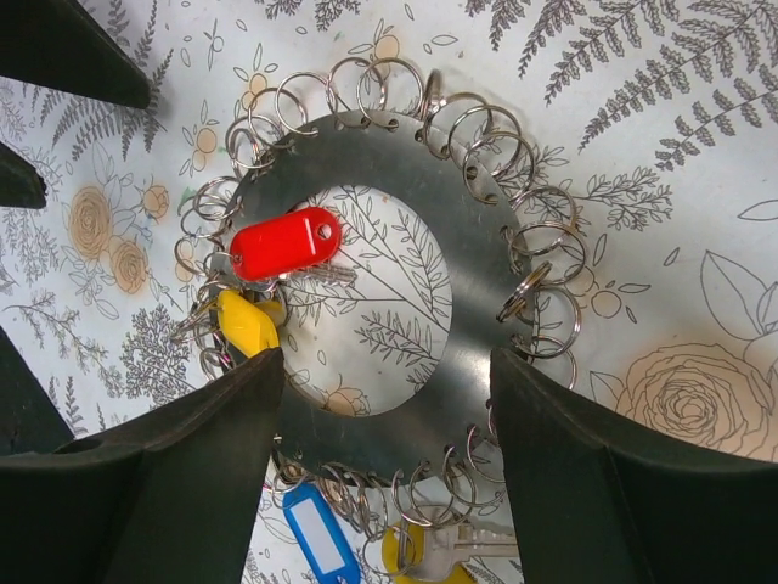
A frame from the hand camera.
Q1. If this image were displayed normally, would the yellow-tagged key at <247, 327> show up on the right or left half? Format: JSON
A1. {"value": "left"}

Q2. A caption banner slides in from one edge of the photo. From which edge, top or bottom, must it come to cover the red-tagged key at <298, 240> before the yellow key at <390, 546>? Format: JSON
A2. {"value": "top"}

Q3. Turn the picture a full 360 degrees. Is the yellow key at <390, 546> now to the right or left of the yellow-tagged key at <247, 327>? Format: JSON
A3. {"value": "right"}

